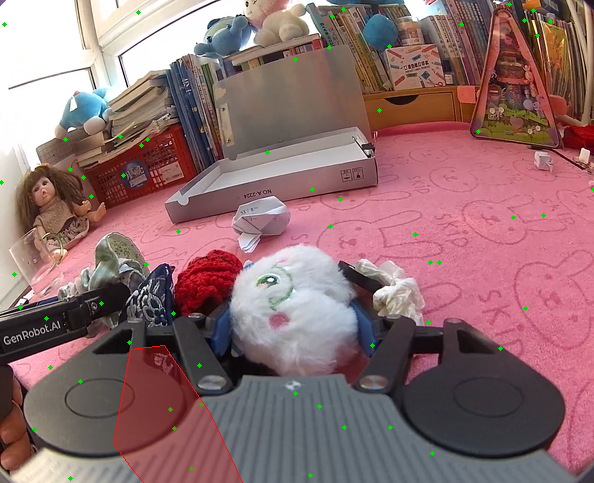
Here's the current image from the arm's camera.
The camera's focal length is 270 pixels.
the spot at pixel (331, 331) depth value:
10.8 cm.
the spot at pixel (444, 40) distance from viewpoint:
41.7 cm.
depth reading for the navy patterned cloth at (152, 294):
13.2 cm.
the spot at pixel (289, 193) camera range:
34.5 cm.
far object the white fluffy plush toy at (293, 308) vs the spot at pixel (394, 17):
The spot at pixel (394, 17).
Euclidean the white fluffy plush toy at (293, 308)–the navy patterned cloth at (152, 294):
7.7 cm.
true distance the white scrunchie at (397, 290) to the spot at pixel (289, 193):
23.9 cm.
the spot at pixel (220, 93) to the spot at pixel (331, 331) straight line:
60.2 cm.
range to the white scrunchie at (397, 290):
12.7 cm.
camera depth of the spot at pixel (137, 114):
56.0 cm.
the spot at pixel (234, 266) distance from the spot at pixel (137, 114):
60.0 cm.
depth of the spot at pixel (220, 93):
55.3 cm.
